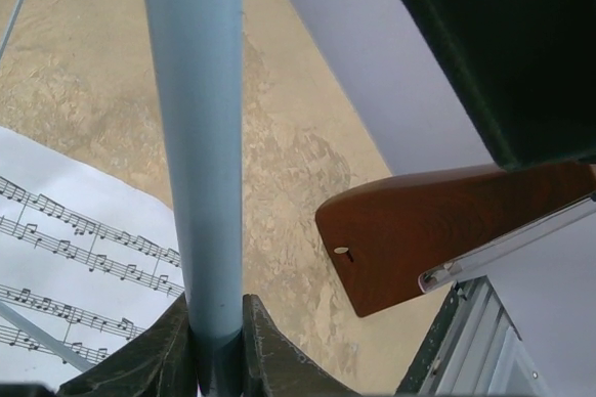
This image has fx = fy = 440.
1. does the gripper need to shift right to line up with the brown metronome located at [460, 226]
yep
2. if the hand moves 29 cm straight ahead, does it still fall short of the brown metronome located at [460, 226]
nope
